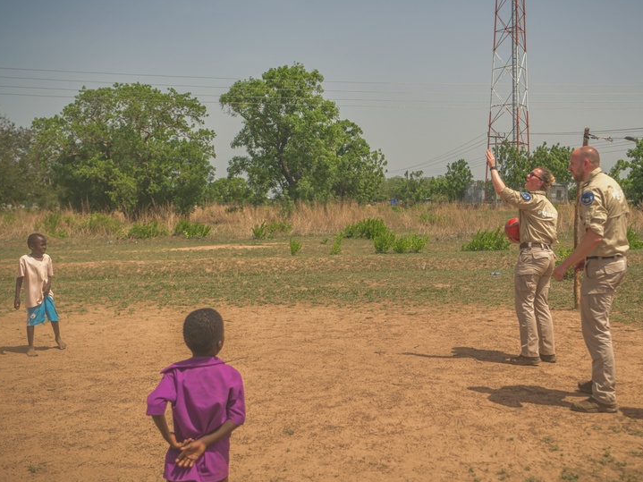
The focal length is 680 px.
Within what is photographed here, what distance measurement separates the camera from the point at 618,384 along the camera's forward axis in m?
6.81

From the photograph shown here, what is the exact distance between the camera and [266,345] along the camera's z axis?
8963 mm

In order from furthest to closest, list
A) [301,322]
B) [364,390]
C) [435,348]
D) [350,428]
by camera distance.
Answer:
[301,322]
[435,348]
[364,390]
[350,428]

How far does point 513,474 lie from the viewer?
4722mm

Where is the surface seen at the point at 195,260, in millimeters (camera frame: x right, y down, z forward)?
(-3875, 608, 21032)

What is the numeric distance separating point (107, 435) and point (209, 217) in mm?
36878

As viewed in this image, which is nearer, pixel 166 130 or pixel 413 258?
pixel 413 258

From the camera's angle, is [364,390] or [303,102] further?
[303,102]

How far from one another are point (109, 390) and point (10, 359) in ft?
7.07

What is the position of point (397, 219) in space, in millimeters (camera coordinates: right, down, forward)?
(3780, -1063, 33434)

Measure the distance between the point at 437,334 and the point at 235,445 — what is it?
462 centimetres

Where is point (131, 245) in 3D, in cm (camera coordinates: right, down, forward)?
(-782, 19, 2821)

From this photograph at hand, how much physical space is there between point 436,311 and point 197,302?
4.52 metres

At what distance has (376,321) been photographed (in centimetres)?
1051

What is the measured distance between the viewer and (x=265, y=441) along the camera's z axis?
550 cm

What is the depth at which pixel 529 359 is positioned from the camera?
24.8ft

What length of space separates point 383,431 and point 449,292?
25.8 ft

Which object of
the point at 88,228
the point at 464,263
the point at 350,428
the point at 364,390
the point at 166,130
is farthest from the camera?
the point at 166,130

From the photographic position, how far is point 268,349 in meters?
8.75

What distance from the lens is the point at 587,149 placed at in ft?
19.7

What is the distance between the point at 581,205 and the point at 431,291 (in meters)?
7.81

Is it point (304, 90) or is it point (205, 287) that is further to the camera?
point (304, 90)

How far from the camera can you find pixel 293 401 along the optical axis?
21.3 feet
